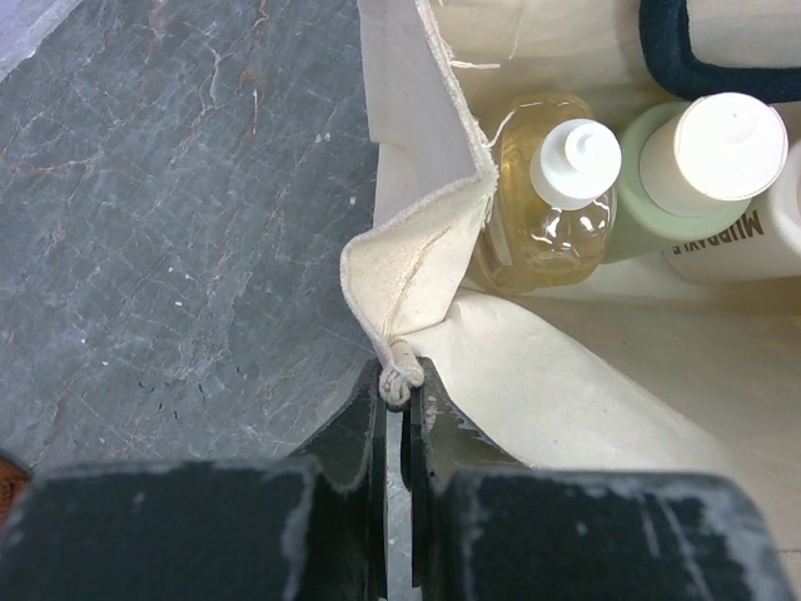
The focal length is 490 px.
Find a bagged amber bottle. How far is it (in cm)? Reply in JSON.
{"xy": [557, 159], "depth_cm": 17.6}
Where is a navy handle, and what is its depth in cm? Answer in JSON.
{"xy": [688, 78], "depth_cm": 21.6}
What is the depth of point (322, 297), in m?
0.36
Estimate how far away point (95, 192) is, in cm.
36.9
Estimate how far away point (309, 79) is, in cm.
36.5
